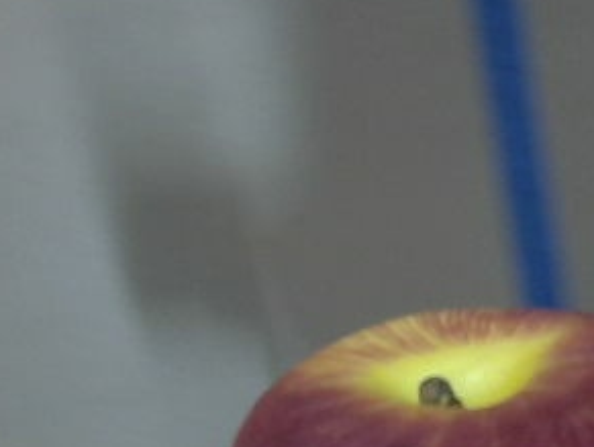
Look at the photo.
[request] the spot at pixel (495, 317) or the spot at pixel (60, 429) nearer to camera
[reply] The spot at pixel (495, 317).
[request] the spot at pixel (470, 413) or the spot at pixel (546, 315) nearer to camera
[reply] The spot at pixel (470, 413).
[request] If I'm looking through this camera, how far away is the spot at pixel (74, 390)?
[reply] 0.210m.
